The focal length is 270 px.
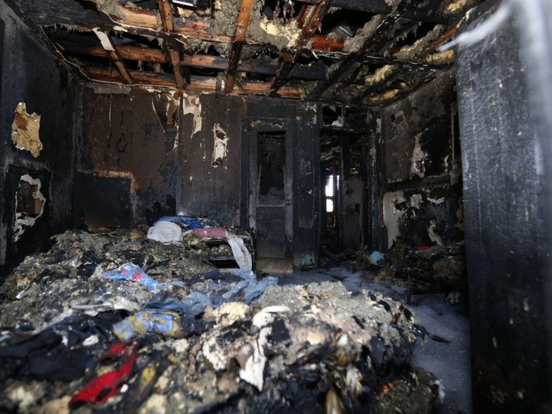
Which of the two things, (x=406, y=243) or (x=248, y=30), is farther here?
(x=406, y=243)

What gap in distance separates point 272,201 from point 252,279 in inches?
112

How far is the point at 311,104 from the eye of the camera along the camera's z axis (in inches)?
222

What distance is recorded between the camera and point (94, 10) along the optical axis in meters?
2.92

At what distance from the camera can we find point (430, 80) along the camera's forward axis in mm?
4707

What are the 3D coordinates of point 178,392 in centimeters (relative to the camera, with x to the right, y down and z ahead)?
(-49, 93, 133)

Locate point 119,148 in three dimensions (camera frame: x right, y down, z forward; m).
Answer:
(-2.92, -1.08, 4.91)

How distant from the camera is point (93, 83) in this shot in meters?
4.78

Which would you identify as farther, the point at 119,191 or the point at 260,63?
the point at 119,191

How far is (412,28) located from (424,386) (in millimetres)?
3679

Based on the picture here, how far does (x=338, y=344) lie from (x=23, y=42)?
451cm

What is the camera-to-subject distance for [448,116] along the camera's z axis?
4452 mm

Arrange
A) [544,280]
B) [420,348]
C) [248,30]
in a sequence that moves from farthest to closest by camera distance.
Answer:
[248,30] > [420,348] > [544,280]

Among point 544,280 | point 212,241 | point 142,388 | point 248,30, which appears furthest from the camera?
point 212,241

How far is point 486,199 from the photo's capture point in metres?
1.24

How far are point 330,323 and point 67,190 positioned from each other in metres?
4.71

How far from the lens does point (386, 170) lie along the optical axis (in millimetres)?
5952

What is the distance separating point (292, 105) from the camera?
18.3ft

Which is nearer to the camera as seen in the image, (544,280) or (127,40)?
(544,280)

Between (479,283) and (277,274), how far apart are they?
13.3ft

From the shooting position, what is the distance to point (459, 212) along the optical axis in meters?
4.25

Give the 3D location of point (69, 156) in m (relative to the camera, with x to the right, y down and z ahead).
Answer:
(-3.43, -0.84, 4.36)

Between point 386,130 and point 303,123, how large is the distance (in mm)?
1902
